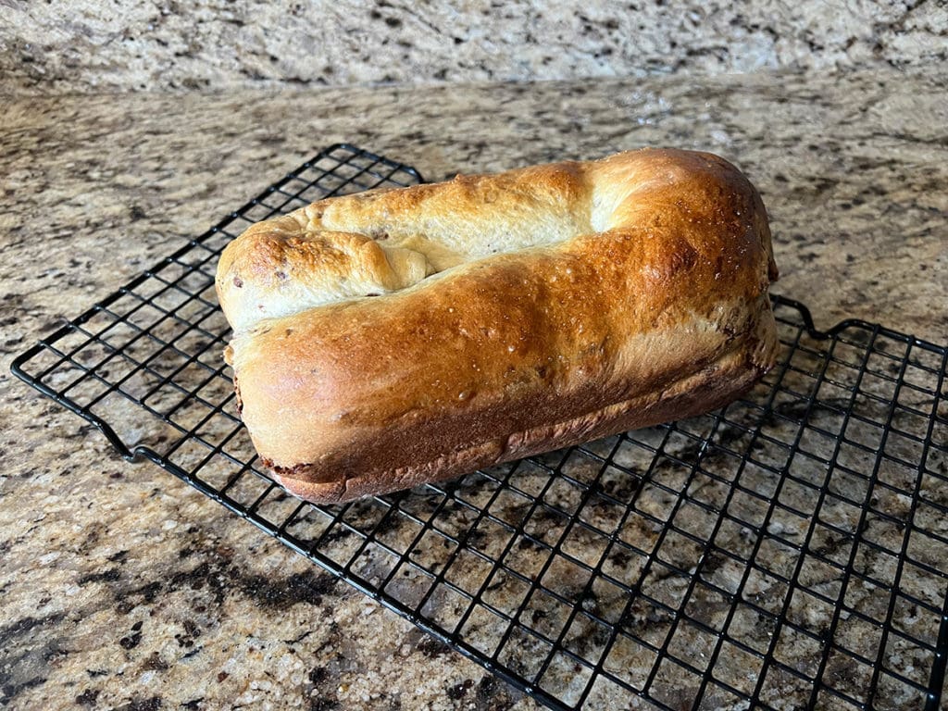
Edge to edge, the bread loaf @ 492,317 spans 111 mm.
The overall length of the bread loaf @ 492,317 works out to 215 mm.
